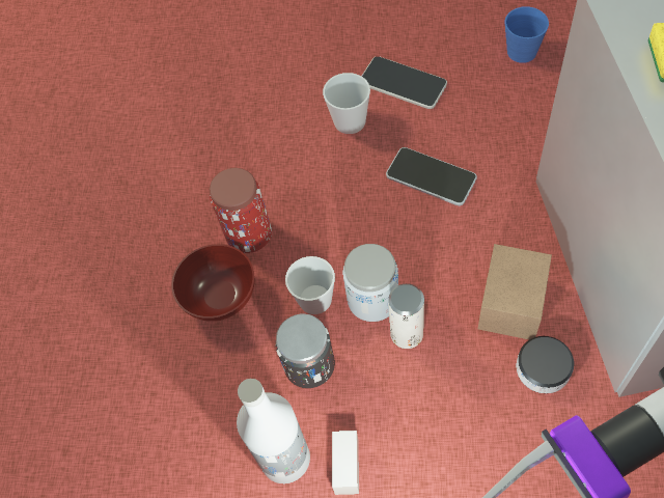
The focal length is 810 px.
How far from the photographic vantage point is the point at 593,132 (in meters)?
1.102

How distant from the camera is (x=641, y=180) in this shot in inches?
38.36

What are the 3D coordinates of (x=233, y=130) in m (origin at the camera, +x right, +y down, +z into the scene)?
(-0.186, -0.225, 1.550)

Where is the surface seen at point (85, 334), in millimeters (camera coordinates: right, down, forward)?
(-407, 142, 1364)

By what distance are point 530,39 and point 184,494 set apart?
999mm

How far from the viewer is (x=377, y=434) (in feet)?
4.055

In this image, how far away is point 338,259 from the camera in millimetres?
1392

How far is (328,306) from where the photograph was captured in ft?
4.402

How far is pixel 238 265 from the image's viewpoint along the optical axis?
1.375 metres

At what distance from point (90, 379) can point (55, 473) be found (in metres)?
0.153

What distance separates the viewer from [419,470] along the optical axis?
1203mm

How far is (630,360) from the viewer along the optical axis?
113.8 centimetres

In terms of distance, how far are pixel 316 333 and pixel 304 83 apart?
59.6cm

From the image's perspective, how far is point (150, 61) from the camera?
65.14 inches

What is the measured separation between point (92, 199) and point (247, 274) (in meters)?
0.349

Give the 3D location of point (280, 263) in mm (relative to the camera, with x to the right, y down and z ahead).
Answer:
(-88, 24, 1399)
